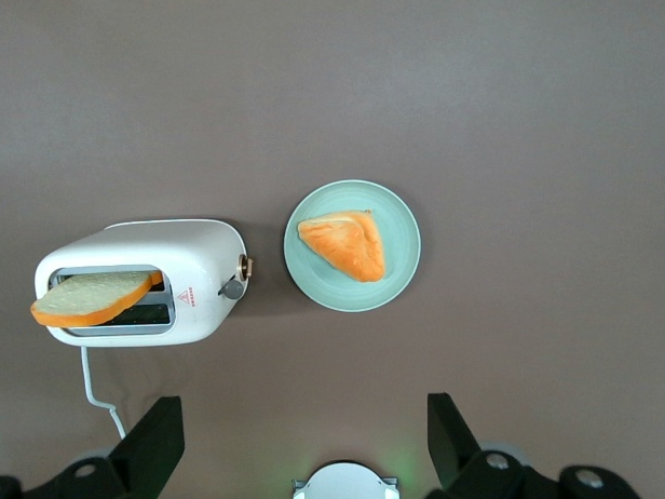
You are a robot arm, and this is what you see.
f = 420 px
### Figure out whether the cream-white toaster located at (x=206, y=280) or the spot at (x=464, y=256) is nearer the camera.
cream-white toaster located at (x=206, y=280)

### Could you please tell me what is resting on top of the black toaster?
The toaster is white; a bread slice.

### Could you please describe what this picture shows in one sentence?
A white toaster with a slice of bread in its slot sits beside a light green plate holding a golden-brown piece of bread or pastry, with dark gripper parts visible along the bottom edge.

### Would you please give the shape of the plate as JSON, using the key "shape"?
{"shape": "round"}

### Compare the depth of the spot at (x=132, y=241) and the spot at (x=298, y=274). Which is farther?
spot at (x=298, y=274)

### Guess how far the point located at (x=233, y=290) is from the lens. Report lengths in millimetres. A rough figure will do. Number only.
507

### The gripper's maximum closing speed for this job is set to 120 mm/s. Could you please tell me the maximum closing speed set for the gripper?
The gripper's maximum closing speed is set to 120 mm/s.

